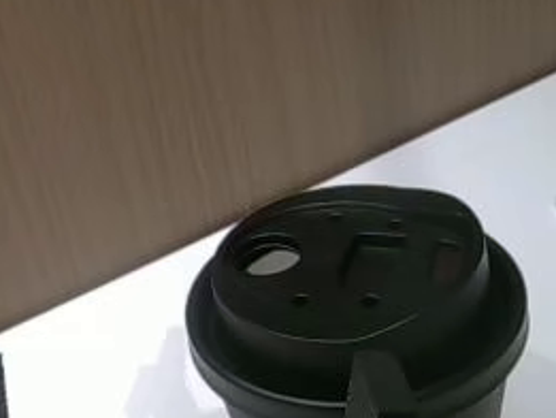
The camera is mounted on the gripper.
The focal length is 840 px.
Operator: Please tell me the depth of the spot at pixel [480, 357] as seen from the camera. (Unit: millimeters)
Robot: about 213mm
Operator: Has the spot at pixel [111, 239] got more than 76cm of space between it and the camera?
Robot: no
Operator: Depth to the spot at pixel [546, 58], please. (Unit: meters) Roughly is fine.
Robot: about 0.53m
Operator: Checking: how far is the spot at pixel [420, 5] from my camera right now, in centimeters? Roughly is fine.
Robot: about 45cm
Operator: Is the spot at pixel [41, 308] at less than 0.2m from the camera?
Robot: no
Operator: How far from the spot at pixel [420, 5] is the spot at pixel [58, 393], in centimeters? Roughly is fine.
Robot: about 27cm
